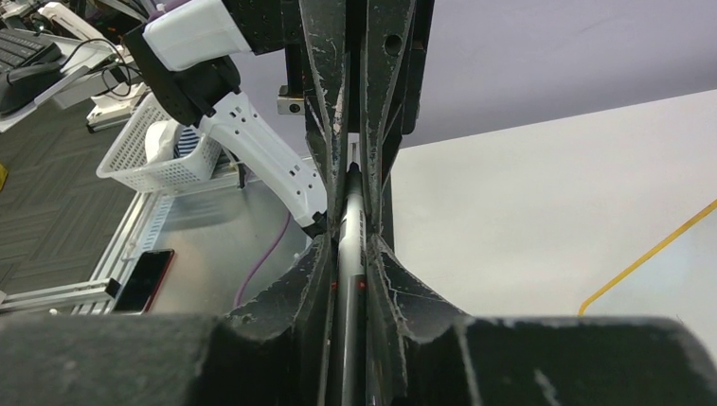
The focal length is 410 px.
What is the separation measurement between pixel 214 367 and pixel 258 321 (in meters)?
0.038

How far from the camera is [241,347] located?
40 millimetres

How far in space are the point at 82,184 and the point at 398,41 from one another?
307.0 cm

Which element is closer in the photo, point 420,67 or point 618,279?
point 420,67

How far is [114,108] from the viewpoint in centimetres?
126.0

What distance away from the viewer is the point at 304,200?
21.09 inches

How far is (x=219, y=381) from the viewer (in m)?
0.035

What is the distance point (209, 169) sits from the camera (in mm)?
906

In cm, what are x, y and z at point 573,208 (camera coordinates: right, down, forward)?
(33.0, 0.9, 63.1)

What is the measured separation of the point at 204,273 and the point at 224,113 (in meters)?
0.360

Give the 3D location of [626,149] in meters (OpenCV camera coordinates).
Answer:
(0.447, -0.090, 0.682)

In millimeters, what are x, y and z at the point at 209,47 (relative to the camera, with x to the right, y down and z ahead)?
(-144, -151, 391)

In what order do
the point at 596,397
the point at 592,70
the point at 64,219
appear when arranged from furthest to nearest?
the point at 64,219 > the point at 592,70 > the point at 596,397

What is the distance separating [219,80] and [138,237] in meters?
0.523

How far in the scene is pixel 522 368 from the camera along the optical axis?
3.1 cm

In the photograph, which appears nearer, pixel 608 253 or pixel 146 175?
pixel 608 253

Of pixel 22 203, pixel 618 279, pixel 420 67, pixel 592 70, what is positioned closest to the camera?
pixel 420 67

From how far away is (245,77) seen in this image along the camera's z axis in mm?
773

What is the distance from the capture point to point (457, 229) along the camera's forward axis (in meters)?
0.663

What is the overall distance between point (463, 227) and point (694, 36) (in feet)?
1.722

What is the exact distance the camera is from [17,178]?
2.945m

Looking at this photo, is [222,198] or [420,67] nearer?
[420,67]

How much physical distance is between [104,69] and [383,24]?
23.64 inches
